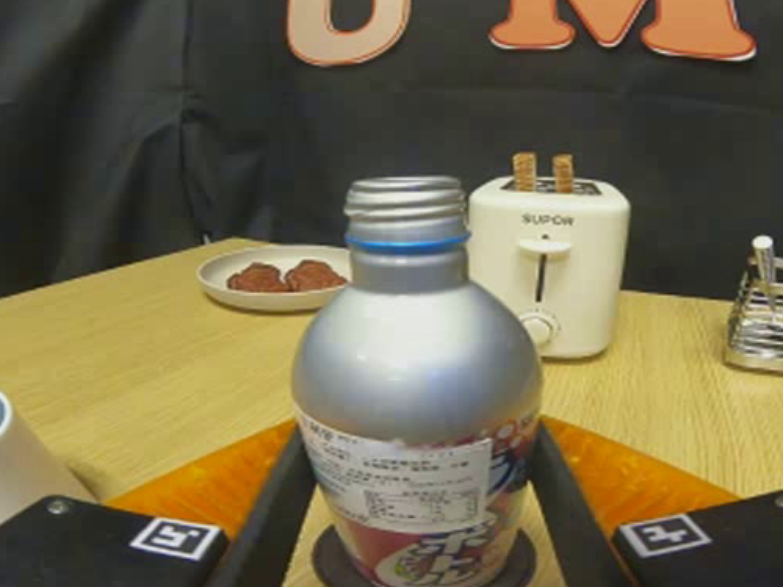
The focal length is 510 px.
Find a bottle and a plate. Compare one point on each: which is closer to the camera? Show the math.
Bottle: at (418, 360), depth ≈ 10.6 cm
Plate: at (265, 302), depth ≈ 49.8 cm
Compare the depths: 10.6 < 49.8
Closer to the camera: bottle
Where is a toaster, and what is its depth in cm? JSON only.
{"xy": [552, 232], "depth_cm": 38.8}
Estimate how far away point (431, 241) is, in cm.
11.0
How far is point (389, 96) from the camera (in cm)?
81.1
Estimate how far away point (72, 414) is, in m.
0.283
